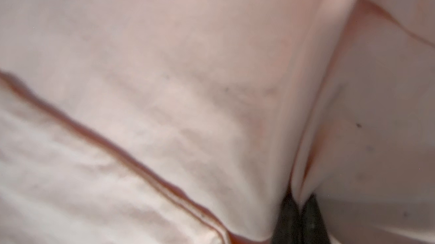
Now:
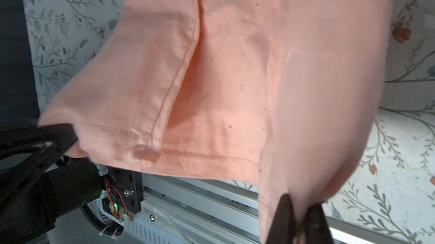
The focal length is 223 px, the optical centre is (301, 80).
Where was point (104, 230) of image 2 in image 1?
out of view
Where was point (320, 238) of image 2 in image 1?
on the gripper
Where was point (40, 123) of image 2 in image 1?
moved
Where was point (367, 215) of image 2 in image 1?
out of view
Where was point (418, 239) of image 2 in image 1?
out of view
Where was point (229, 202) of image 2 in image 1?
out of view
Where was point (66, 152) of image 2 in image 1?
moved
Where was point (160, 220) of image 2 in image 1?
out of view
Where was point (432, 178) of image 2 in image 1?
out of view
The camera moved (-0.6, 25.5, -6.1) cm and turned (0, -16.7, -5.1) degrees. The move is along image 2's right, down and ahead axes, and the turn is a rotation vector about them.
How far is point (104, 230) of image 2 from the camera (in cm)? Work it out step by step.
In image 1: out of view, so can't triangulate
Estimated depth ≈ 37.7 cm
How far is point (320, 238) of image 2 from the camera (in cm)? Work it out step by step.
In image 1: it moves with the camera, so can't triangulate
Estimated depth ≈ 6.8 cm
